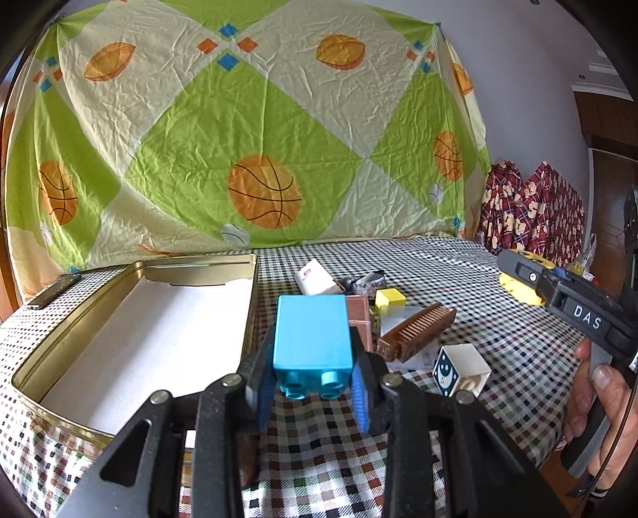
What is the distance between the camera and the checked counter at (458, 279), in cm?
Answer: 38.0
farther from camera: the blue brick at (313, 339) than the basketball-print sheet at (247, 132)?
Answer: nope
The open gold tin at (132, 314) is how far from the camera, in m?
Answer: 0.238
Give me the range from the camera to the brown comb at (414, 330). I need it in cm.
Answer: 17.9
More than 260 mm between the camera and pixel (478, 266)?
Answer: yep
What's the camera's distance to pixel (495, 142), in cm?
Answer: 64.1
